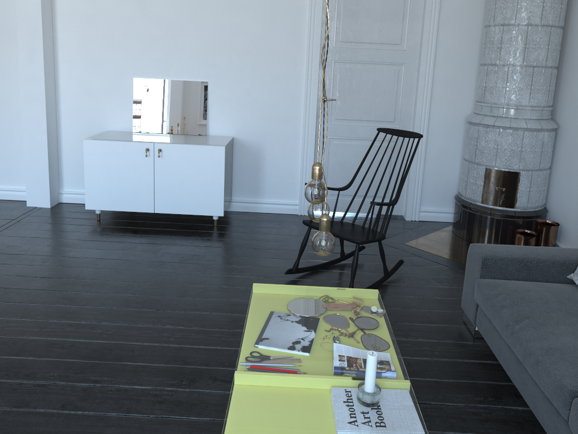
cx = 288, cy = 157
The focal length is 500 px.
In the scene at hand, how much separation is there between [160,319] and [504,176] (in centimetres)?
290

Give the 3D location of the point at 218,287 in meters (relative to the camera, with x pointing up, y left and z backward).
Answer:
(-0.84, 0.45, -3.21)

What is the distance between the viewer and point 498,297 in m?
2.46

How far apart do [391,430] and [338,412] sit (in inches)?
45.6

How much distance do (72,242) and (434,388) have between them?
286 cm

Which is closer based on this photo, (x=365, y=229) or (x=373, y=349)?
(x=365, y=229)

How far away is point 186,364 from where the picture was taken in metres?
2.39

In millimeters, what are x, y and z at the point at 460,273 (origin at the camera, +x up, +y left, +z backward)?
(-842, -1254, -3626)

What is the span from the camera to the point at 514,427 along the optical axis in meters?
2.07

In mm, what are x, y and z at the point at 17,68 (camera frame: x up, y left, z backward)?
(832, 2542, -4649)

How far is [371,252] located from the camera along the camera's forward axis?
3937mm

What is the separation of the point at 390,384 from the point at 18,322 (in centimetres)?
922

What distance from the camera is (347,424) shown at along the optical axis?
9.81m

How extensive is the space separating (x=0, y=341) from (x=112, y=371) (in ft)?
2.21

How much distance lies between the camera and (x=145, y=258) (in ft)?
11.9

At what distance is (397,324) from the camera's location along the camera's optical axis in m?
2.85

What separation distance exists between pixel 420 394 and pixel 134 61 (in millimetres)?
3685

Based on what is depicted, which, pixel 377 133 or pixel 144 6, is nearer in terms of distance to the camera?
pixel 377 133

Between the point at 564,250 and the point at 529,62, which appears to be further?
the point at 529,62

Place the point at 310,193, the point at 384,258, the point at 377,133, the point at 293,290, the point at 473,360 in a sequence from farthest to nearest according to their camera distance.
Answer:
the point at 293,290
the point at 377,133
the point at 384,258
the point at 473,360
the point at 310,193

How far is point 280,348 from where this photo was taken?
31.7ft

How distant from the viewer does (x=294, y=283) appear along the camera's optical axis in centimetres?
333

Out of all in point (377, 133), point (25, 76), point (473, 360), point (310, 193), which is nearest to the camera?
point (310, 193)
